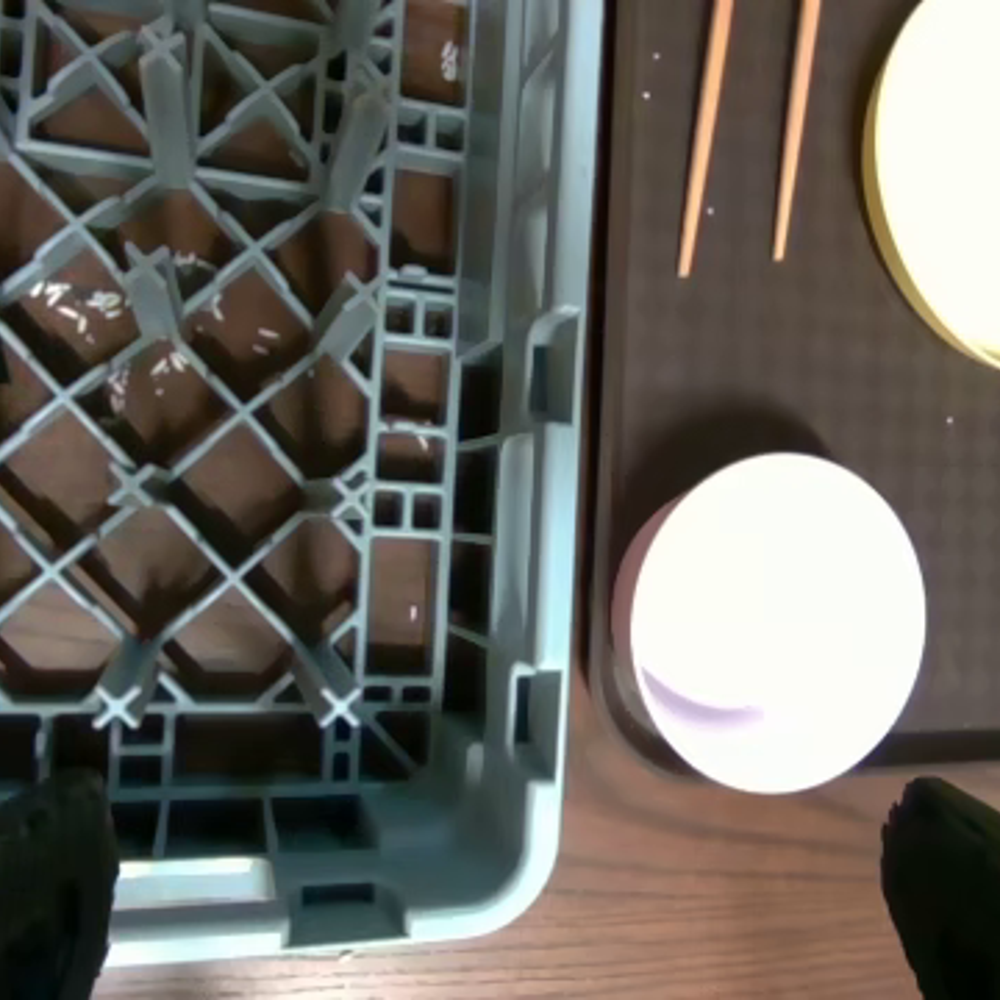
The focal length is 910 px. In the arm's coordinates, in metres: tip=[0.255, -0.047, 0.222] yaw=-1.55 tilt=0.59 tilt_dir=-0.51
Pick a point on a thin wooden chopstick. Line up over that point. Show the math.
Thin wooden chopstick: at (804, 87)
Going straight down, the gripper lands at: (294, 626)
Offset right in the image ≈ 0.202 m
Offset up in the image ≈ 0.218 m
Image right, in the arm's axes = (cos(yaw), sin(yaw)) = (cos(-1.55), sin(-1.55)) = (0.021, -1.000)
Image up, in the arm's axes = (-sin(yaw), cos(yaw)) = (1.000, 0.021)
Move = offset right * image right + offset up * image up = 0.202 * (0.021, -1.000) + 0.218 * (1.000, 0.021) = (0.222, -0.197) m
New position = tip + move = (0.255, -0.047) + (0.222, -0.197) = (0.477, -0.244) m
Distance to move = sqrt(0.222^2 + (-0.197)^2) = 0.297 m
Lined up to begin with (within 0.02 m)? 0.297 >= 0.02, so no
